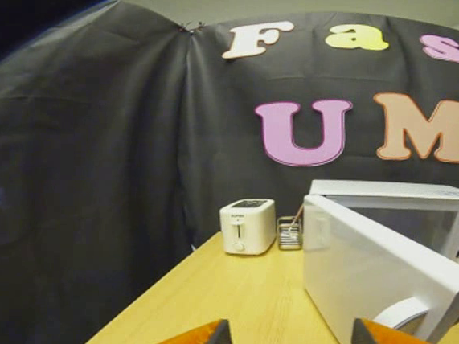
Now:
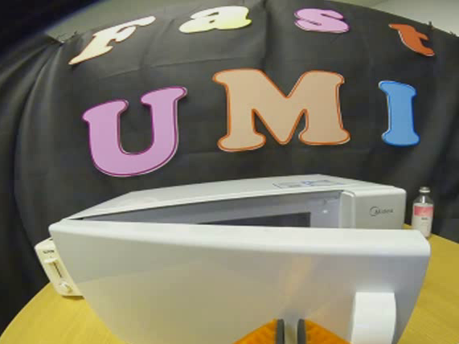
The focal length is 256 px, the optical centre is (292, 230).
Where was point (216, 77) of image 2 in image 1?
[376, 97]
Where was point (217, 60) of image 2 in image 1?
[371, 80]
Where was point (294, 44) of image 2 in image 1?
[427, 71]
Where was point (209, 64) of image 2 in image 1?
[365, 83]
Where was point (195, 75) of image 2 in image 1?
[355, 91]
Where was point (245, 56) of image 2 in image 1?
[393, 80]
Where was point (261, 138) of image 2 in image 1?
[408, 152]
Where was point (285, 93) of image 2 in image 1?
[427, 118]
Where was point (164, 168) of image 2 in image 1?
[329, 164]
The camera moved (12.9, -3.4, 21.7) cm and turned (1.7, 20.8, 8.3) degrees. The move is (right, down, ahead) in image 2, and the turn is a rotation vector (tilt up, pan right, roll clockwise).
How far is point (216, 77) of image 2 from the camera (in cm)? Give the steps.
Match in image 1: (376, 97)
Lens distortion: too large to triangulate
Estimated depth ≈ 54.3 cm
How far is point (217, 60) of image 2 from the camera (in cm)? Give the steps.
Match in image 1: (371, 80)
Lens distortion: too large to triangulate
Estimated depth ≈ 52.8 cm
